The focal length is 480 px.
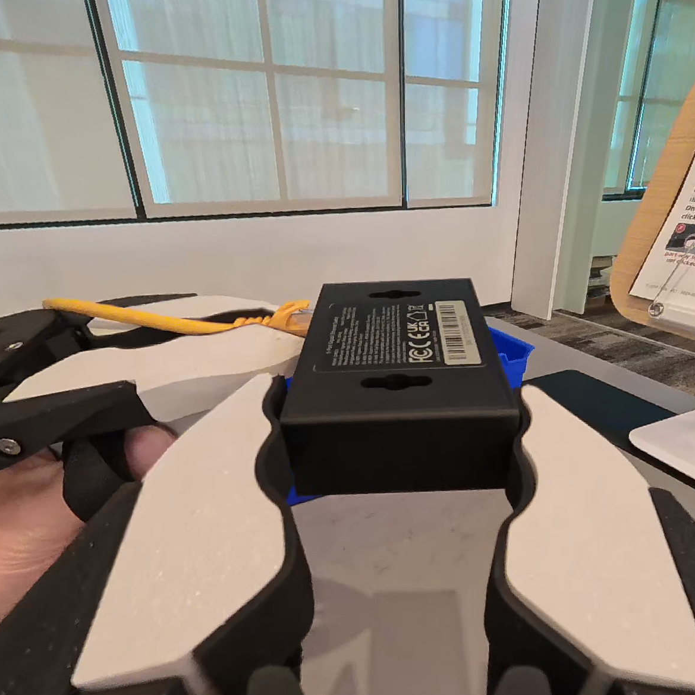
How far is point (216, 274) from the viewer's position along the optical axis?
2.91 m

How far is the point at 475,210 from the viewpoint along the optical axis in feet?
11.40

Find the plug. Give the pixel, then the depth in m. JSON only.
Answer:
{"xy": [289, 318], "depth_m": 0.169}

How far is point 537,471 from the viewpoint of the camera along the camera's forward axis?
0.282 ft

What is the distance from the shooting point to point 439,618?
0.886 feet

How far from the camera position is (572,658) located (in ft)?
0.18

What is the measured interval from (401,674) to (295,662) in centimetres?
5.9

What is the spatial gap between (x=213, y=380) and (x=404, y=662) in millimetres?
205

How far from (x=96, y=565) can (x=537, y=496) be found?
73 mm

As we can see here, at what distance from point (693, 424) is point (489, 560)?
31.1cm

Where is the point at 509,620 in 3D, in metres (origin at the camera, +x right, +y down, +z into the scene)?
(0.024, 0.040, 0.062)

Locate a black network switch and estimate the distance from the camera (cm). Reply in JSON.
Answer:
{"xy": [397, 346], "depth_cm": 12.9}

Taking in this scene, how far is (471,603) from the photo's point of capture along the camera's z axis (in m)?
0.28

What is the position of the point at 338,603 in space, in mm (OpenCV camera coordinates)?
(-4, 166, 289)

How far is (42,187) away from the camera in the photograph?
2.59 metres

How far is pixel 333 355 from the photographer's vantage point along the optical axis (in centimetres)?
12.7
